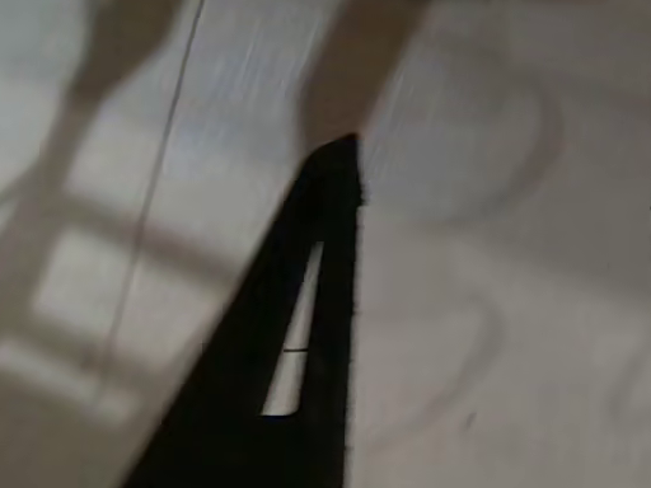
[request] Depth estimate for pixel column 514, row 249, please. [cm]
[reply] It's 30.9 centimetres away.
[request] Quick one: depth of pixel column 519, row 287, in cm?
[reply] 31.2 centimetres, roughly.
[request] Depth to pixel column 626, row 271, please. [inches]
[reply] 11.8 inches.
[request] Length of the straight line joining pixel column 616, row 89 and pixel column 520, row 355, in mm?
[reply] I'd say 109 millimetres.
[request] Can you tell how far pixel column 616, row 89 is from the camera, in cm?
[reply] I'd estimate 28.4 centimetres.
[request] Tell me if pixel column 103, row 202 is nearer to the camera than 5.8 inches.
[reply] No.
